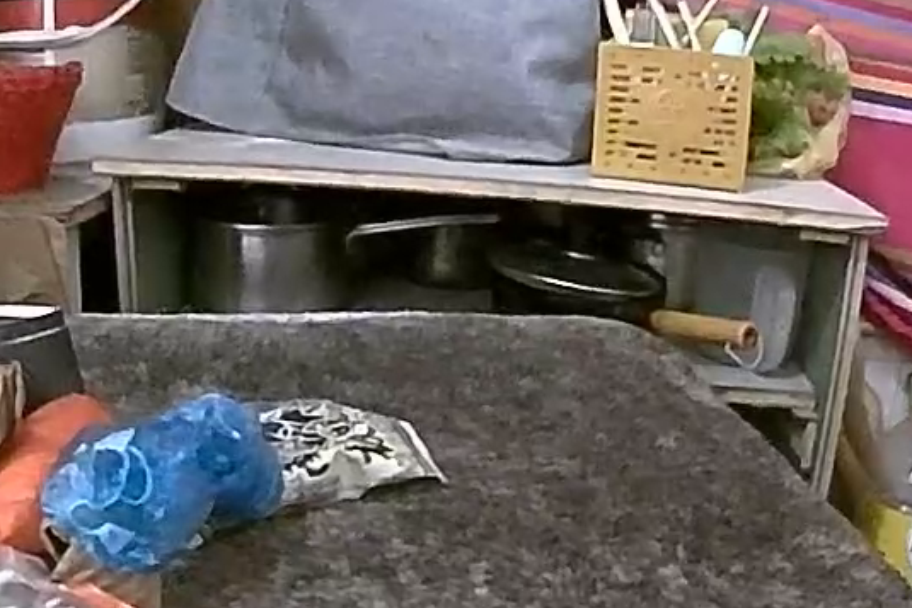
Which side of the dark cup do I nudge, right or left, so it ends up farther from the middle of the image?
right
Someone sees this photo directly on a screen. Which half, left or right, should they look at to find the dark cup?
left
